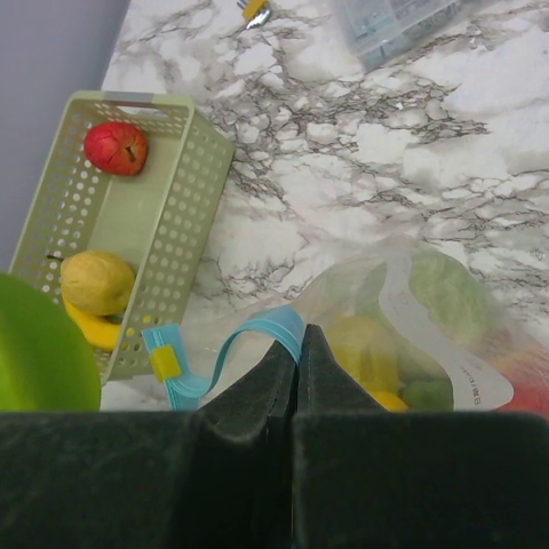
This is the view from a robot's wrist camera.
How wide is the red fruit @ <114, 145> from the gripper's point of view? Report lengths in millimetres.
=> 70
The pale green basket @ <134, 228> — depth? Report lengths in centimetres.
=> 55.2
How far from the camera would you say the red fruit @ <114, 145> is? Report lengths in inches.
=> 20.3
